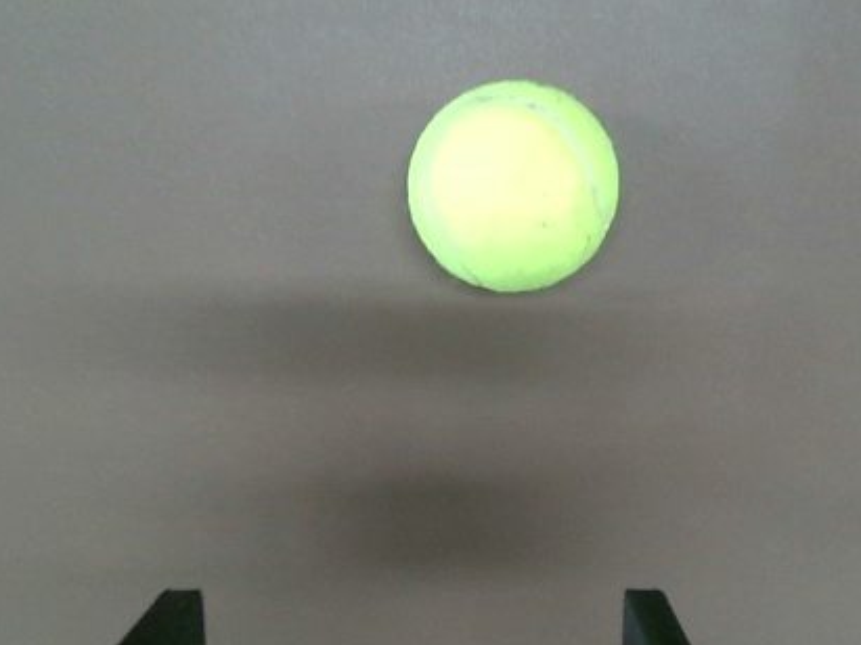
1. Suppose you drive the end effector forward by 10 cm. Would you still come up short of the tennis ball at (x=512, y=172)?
no
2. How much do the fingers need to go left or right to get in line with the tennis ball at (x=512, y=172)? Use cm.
right: 2.4 cm
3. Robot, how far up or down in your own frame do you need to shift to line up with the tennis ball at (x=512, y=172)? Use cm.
up: 9.4 cm
